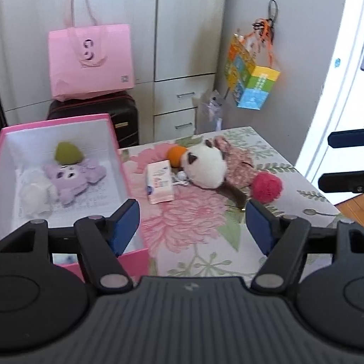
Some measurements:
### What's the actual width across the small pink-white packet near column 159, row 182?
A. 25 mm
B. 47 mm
B. 47 mm

